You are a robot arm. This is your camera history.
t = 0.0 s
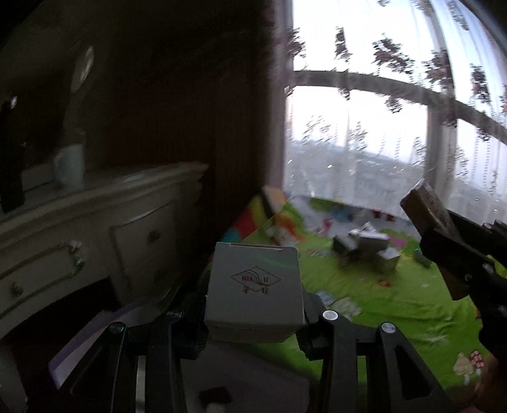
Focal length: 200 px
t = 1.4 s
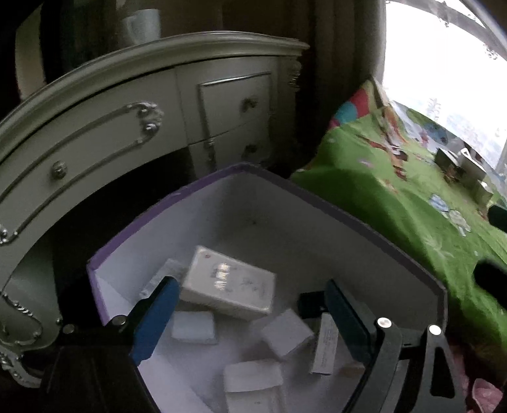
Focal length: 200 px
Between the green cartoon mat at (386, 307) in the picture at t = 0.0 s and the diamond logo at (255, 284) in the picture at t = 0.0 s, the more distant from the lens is the green cartoon mat.
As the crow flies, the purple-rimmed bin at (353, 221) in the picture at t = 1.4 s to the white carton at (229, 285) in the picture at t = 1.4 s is 14.8cm.
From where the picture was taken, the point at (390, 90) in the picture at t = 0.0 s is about 51.9cm away.
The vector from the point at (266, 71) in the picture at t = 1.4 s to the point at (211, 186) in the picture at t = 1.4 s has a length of 31.3cm.
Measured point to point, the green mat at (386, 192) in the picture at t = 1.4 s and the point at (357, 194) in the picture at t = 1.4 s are 4.0cm apart.
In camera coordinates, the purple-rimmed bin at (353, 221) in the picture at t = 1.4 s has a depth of 20.1cm.
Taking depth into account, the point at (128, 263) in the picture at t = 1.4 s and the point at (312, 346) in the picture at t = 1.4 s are 24.1cm apart.
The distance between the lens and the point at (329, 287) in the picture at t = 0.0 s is 36.5cm.
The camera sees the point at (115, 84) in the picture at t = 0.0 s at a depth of 58.0cm.
